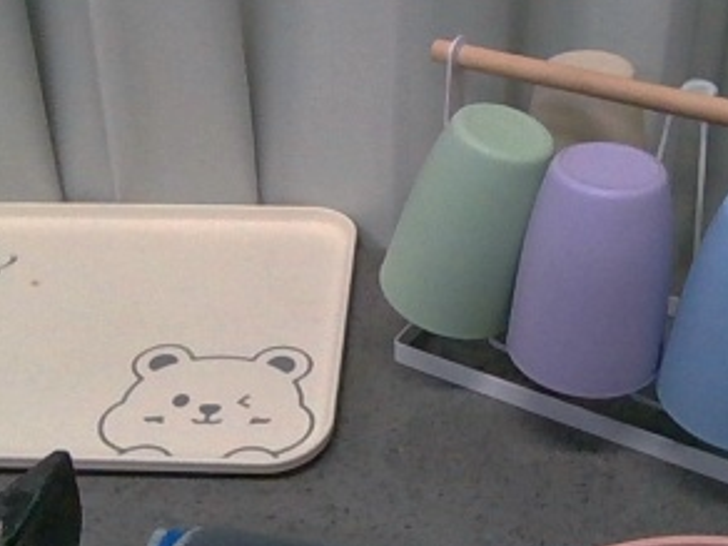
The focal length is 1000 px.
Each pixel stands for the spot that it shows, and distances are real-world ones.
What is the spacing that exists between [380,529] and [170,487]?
0.109m

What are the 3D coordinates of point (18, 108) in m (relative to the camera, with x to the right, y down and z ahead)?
(-0.237, -0.113, 0.682)

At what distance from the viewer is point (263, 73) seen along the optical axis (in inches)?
26.75

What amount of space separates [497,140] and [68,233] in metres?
0.371

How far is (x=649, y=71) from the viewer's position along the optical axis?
619 mm

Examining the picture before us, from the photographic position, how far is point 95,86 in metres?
0.679

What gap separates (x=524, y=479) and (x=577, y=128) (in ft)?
0.639

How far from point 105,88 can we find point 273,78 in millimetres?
111

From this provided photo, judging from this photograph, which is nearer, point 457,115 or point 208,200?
point 457,115

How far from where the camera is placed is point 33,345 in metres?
0.606

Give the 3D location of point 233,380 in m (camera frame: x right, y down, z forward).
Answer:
(-0.075, 0.061, 0.571)

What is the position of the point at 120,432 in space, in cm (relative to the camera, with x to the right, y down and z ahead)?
(-12.9, 8.5, 53.2)

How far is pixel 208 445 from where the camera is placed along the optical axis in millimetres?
522

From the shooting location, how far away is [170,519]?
1.584ft

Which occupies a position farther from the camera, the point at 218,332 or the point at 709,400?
the point at 218,332

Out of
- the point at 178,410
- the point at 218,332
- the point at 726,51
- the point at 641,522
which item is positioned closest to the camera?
the point at 641,522

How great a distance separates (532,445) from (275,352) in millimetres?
162

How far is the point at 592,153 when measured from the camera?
45.5 centimetres

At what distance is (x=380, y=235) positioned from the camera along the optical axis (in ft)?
2.325

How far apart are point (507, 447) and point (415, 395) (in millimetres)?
65

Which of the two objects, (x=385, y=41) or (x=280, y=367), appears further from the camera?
(x=385, y=41)

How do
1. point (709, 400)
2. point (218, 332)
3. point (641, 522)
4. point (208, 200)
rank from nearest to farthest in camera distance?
point (709, 400) < point (641, 522) < point (218, 332) < point (208, 200)

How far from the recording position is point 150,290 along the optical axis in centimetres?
65.5
